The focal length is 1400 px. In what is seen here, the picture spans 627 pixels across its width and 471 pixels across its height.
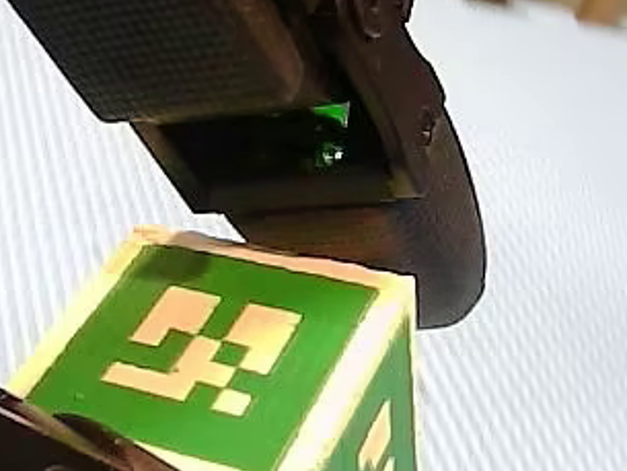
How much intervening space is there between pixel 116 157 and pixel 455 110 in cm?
13.9

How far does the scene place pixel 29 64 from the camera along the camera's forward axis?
43.9 centimetres

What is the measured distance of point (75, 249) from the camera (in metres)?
0.35

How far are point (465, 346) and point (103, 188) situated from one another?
0.11m

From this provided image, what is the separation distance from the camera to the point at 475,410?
33.0 cm

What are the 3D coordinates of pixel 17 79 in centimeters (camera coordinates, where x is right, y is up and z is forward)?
(-9.2, 4.9, 42.9)

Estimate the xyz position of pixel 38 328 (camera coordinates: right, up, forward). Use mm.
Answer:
(-63, -21, 319)

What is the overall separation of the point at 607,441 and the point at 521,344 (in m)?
0.04

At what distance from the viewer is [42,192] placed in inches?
14.60

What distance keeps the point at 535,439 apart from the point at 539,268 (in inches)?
3.28

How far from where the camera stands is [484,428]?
0.32 metres

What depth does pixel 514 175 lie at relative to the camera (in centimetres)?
45.1

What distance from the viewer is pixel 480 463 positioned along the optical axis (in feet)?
1.02

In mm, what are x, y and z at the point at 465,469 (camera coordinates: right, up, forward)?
(34, -52, 309)

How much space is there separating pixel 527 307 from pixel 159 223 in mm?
102

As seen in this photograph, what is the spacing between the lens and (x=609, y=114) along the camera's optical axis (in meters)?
0.52

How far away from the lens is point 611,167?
478mm
